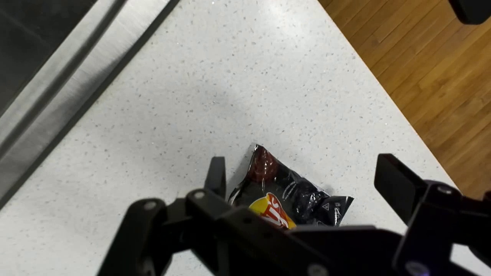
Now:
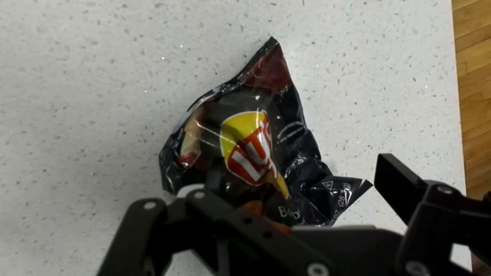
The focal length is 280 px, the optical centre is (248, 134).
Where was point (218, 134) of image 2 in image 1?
hidden
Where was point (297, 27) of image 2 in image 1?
[269, 128]
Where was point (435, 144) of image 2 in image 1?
[397, 144]
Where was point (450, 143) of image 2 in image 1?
[409, 138]
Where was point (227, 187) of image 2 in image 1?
hidden
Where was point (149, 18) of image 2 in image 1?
[187, 165]
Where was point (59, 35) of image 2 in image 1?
[148, 193]
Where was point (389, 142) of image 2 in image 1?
[361, 158]
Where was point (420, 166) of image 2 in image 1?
hidden
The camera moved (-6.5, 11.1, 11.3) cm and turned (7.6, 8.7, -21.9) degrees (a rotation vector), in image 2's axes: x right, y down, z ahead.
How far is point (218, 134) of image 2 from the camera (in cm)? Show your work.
Match in image 1: hidden, so can't triangulate
Estimated depth ≈ 17.6 cm
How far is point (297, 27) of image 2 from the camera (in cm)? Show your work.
Match in image 1: (269, 128)
Lens distortion: small
Corrected for the turn = (269, 128) rotated by (-7.6, -8.7, 21.9) degrees = (221, 165)
Parallax in y = 165 − 27 = 138 px
Pixels from centre = 165 − 134 = 31 px
Depth = (focal length × move down − pixels from centre × move ahead) ÷ parallax = (280 × 11.1 − 31 × 11.3) ÷ 138 = (3108 − 350.3) ÷ 138 = 2757.7 ÷ 138 = 20.0 cm
